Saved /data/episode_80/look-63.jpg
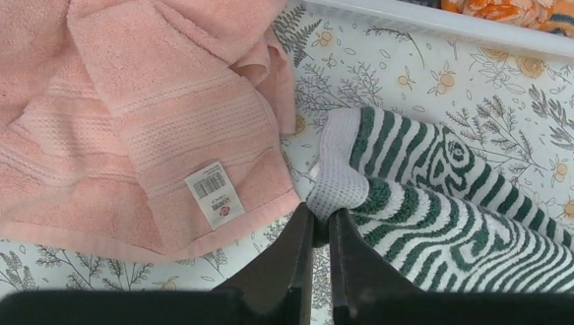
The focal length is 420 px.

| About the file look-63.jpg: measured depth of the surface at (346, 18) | 0.37m |
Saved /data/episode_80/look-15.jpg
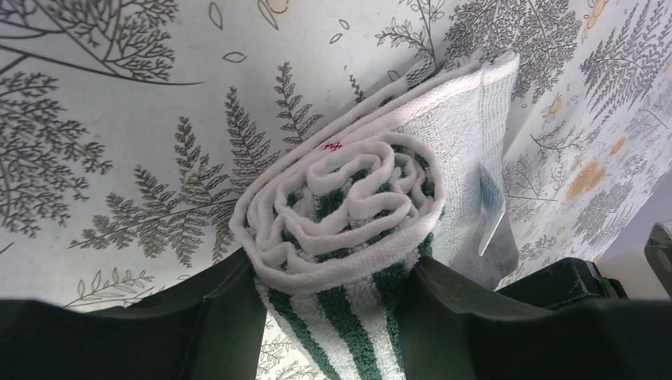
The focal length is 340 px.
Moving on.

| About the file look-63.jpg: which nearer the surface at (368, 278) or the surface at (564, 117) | the surface at (368, 278) |
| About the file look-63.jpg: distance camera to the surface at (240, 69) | 0.34m |
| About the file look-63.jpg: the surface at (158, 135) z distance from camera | 0.32m |
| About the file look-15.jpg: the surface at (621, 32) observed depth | 0.23m |
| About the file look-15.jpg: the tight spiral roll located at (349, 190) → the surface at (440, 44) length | 0.08m |
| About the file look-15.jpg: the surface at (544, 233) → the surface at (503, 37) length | 0.27m |
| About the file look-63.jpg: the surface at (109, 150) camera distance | 0.33m |
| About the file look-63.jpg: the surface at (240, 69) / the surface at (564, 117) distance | 0.31m |
